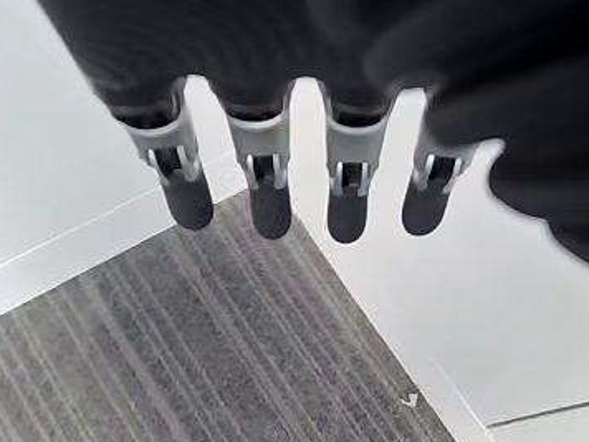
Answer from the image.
What's the depth of the point at (110, 358) in this frame?
A: 160 centimetres
B: 59 centimetres
C: 97 centimetres
D: 36 centimetres
Answer: B: 59 centimetres
is the point at (288, 9) behind the point at (331, 439) depth-wise
A: Yes
B: No
Answer: B: No
Give the depth of the point at (435, 80) relative to the camera.
A: 13 centimetres
B: 4 centimetres
C: 25 centimetres
D: 7 centimetres
Answer: D: 7 centimetres
If you measured from the camera, would the point at (455, 216) or the point at (70, 4) be closer?
A: the point at (70, 4)
B: the point at (455, 216)
Answer: A: the point at (70, 4)
What's the distance between the point at (455, 216) and the point at (110, 358)?
A: 71 centimetres
B: 44 centimetres
Answer: B: 44 centimetres
